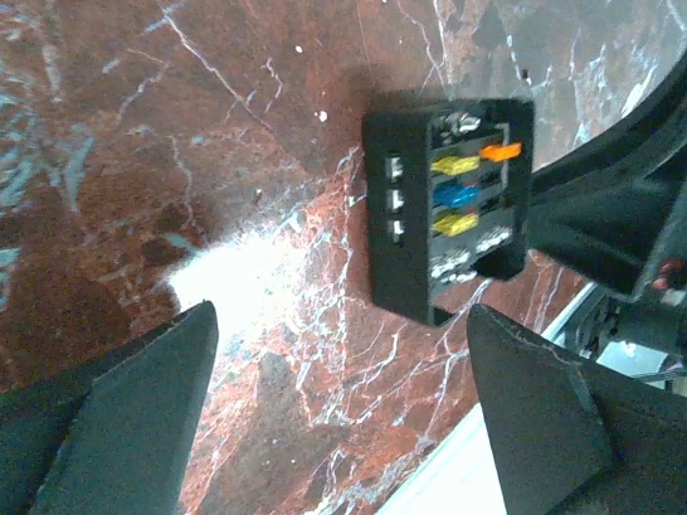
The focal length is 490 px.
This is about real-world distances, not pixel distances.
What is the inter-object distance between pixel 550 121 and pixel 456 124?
0.467ft

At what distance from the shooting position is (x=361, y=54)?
186mm

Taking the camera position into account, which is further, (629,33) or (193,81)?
(629,33)

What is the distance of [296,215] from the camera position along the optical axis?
180mm

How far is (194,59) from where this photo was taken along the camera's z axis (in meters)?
0.140

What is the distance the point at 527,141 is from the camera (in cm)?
22.6

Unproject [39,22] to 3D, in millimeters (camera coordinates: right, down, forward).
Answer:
(-71, -55, 113)

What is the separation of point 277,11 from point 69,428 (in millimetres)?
136

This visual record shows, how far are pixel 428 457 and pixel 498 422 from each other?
0.607ft

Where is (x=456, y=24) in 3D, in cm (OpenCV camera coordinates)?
(5.2, -10.7, 22.2)

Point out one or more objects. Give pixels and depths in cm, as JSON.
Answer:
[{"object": "fuse box", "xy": [449, 204], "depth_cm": 20.1}]

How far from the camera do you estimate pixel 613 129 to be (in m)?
0.229

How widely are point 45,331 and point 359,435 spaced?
151 millimetres

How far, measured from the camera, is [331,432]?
220mm

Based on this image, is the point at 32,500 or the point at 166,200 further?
the point at 166,200

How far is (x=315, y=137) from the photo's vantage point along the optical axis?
0.585 ft

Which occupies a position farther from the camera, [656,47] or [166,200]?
[656,47]

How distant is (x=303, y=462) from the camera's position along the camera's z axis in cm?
21.1
